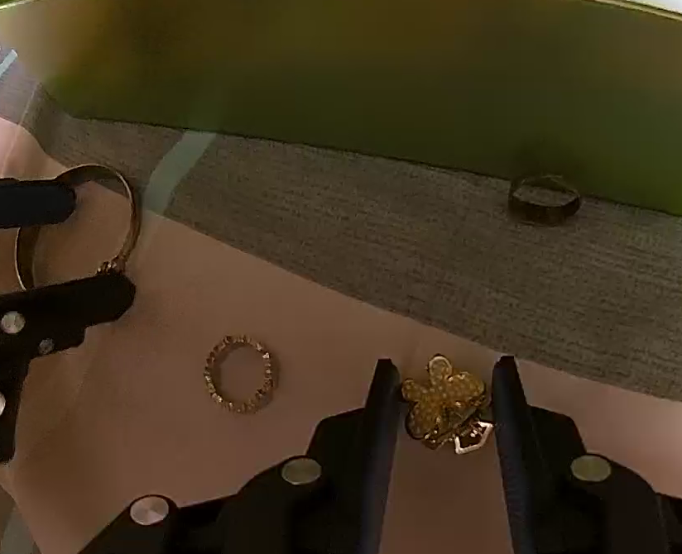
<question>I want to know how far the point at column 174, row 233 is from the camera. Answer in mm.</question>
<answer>165 mm</answer>
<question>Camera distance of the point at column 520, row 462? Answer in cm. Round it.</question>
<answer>8 cm</answer>
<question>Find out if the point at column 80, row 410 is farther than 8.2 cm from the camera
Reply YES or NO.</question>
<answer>YES</answer>
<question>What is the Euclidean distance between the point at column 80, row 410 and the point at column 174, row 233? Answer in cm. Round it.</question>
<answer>7 cm</answer>
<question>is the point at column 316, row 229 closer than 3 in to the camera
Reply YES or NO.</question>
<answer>NO</answer>
